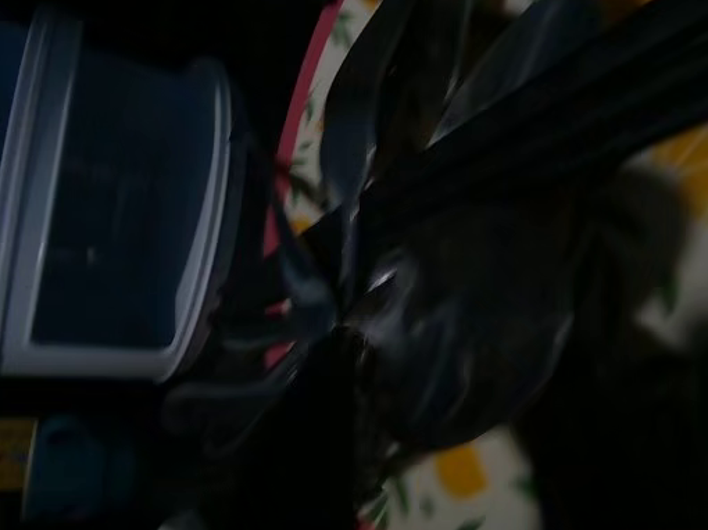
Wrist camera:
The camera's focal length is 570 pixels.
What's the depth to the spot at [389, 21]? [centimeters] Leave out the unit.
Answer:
11.6
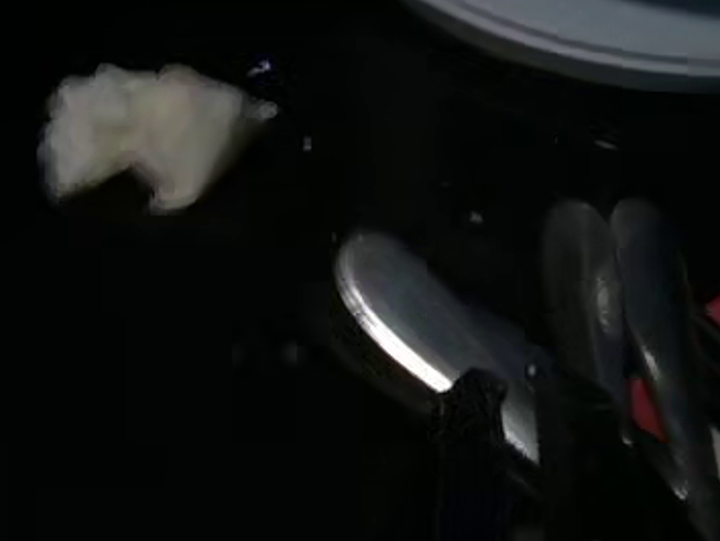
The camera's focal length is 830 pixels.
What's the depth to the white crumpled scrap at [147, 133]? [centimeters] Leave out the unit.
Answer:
26.7
